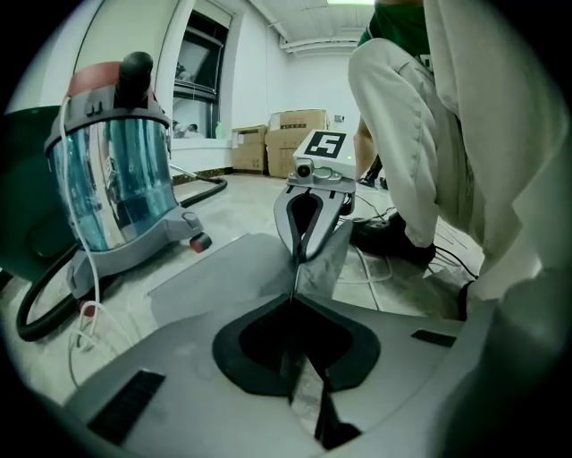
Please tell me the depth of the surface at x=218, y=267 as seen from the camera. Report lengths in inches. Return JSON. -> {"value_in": 10.1}
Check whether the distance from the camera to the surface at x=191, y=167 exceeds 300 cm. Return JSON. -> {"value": false}
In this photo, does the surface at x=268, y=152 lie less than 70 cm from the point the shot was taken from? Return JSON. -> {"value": false}
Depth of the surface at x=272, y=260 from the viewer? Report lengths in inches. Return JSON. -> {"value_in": 11.4}
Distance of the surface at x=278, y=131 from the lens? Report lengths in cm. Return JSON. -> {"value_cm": 112.1}
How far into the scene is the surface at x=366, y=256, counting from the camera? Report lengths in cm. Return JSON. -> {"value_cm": 31.2}
